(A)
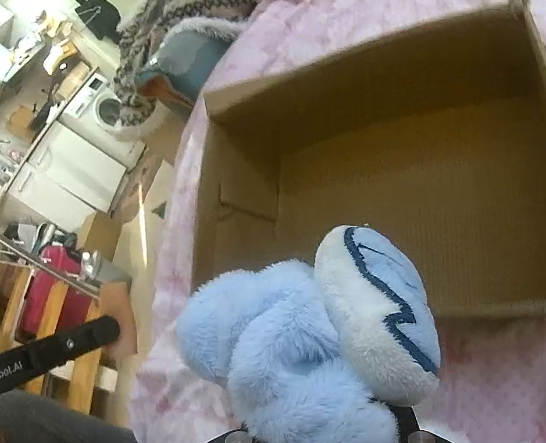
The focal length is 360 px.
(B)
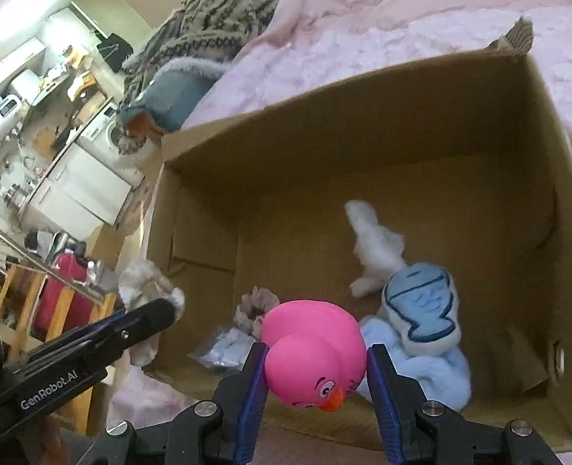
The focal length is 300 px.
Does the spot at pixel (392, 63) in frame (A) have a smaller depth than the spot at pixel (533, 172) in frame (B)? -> no
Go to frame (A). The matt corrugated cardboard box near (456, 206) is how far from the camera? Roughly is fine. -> 10 inches
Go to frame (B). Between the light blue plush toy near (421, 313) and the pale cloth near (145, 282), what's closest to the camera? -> the light blue plush toy
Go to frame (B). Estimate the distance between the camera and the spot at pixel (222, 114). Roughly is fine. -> 21 inches
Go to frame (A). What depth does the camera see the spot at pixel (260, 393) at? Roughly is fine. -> 3 inches
